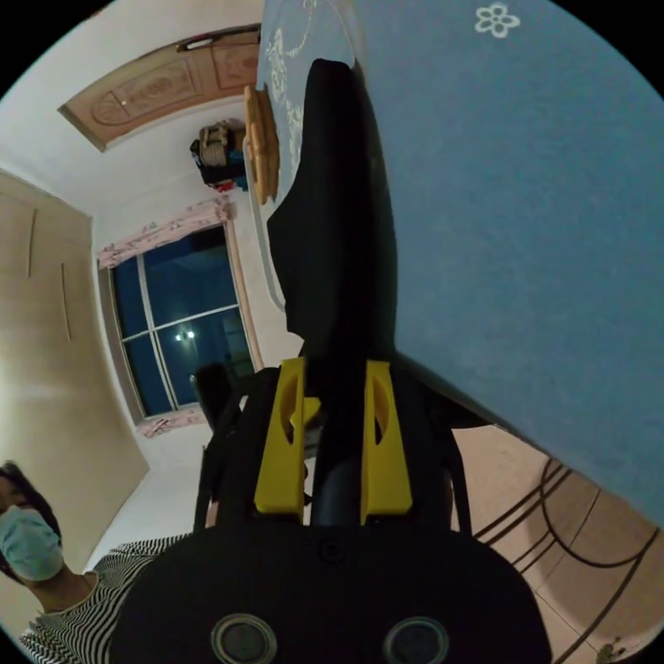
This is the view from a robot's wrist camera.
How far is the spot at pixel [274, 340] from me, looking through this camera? Approximately 4527 millimeters
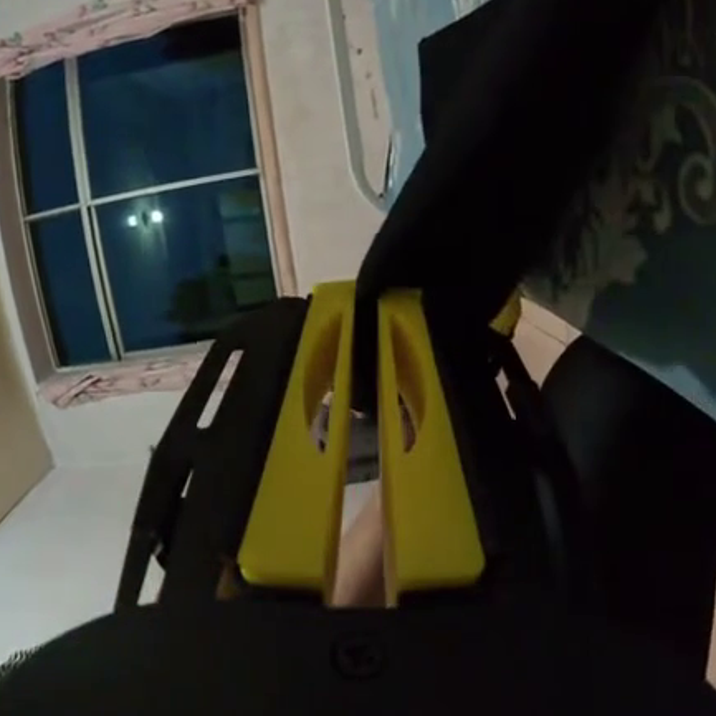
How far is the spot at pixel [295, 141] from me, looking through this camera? Approximately 4125 millimeters
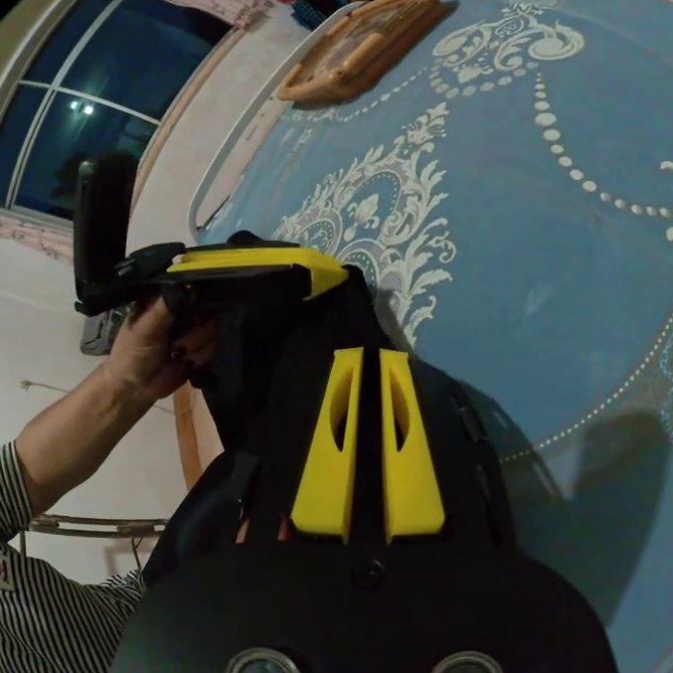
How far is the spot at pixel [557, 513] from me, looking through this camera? Approximately 155 millimeters
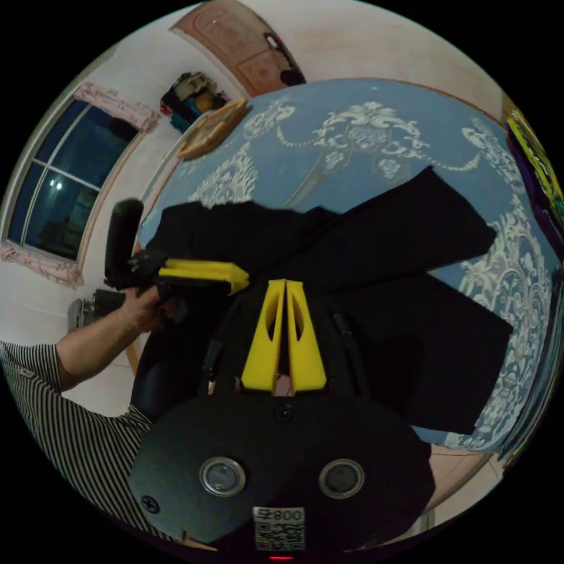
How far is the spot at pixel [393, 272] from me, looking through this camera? Approximately 272 millimeters
